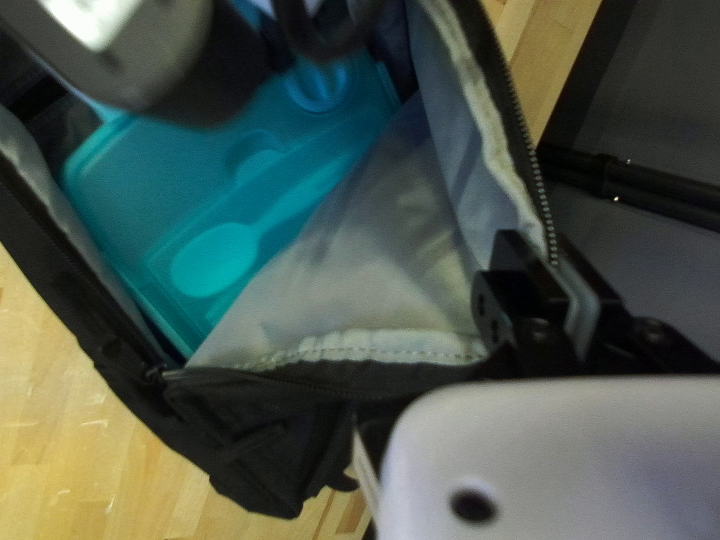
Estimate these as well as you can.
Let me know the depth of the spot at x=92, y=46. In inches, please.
3.6 inches
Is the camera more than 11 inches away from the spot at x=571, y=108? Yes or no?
yes
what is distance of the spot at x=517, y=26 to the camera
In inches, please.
17.8 inches
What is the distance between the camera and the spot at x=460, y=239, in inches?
7.5 inches
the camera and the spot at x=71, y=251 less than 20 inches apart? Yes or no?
yes
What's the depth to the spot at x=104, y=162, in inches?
10.0 inches
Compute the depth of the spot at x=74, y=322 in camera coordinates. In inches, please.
8.9 inches
